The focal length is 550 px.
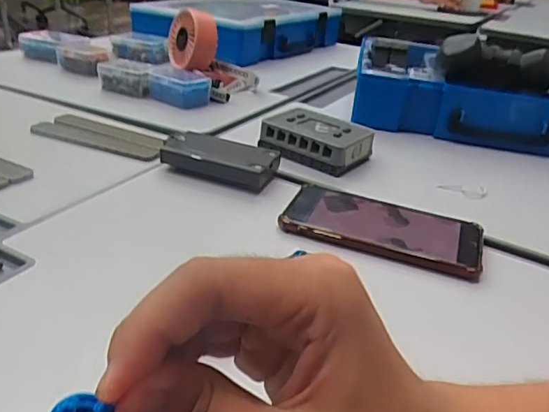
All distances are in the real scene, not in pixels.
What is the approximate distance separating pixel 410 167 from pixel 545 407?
1.346 feet

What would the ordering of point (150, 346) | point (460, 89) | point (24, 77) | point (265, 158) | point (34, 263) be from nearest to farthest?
point (150, 346) → point (34, 263) → point (265, 158) → point (460, 89) → point (24, 77)

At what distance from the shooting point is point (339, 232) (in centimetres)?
42.9

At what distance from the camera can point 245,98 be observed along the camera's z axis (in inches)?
29.97

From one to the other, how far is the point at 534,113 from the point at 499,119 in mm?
39

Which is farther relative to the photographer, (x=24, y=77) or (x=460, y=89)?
(x=24, y=77)

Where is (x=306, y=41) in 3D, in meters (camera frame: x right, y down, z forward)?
(0.061, -0.317, 1.055)

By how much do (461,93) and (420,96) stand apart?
0.155 feet

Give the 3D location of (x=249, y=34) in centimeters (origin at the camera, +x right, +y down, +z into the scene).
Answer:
(-4.3, -28.8, 92.4)

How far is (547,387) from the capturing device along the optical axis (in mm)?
243

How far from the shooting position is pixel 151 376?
0.182 meters

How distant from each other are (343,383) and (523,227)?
1.765 feet

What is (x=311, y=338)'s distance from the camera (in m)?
0.183

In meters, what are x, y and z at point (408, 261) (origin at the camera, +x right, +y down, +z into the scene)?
(0.102, 0.042, 0.413)

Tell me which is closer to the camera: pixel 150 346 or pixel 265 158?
pixel 150 346

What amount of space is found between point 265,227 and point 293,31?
669mm

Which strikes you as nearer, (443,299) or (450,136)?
(443,299)

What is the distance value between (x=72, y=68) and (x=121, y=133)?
0.273 m

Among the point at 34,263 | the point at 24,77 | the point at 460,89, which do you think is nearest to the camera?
the point at 34,263

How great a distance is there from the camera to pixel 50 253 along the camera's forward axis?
14.88 inches

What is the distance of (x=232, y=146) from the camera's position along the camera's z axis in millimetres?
530

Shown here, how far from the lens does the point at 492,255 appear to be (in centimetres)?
44.1

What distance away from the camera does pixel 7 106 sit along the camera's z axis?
0.680 meters
